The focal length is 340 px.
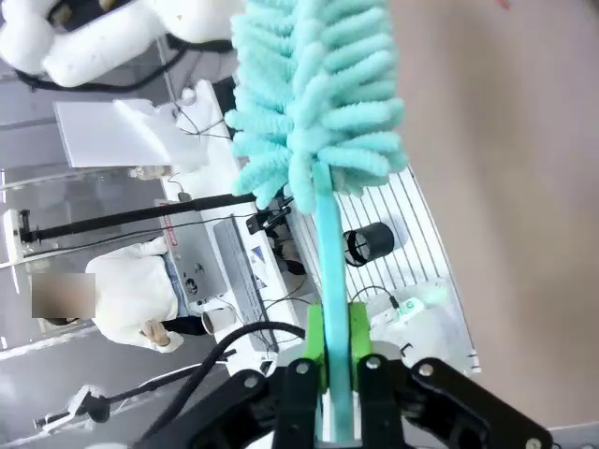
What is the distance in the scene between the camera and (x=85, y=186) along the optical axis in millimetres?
2386

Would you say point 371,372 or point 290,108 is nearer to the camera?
point 371,372

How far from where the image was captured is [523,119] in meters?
0.352

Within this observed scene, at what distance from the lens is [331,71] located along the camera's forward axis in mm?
132

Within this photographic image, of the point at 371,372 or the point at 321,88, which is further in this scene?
the point at 321,88

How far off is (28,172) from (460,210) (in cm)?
284.9

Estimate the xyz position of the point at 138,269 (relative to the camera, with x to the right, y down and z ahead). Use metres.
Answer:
(-0.769, 0.178, 1.569)

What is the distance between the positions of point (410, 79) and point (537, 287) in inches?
14.18

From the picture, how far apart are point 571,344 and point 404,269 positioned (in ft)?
1.318

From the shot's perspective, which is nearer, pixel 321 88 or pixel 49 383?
pixel 321 88

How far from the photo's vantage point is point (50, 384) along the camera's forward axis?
1.677 meters

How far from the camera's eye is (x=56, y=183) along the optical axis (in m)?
2.240

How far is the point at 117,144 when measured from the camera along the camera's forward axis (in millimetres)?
822

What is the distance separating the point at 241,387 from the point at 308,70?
0.120 metres

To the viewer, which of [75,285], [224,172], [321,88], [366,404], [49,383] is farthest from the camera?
[49,383]

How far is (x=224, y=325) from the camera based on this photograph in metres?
1.093

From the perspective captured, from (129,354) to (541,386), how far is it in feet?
7.751

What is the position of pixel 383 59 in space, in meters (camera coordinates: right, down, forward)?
(0.038, -0.074, 0.128)

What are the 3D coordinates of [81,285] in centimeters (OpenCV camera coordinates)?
(-101.7, 25.0, 141.2)

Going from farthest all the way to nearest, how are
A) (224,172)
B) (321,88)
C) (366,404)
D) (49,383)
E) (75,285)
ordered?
(49,383), (75,285), (224,172), (321,88), (366,404)

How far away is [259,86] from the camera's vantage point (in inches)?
5.40

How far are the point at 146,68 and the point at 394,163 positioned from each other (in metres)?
3.391

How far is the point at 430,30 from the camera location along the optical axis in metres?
0.416
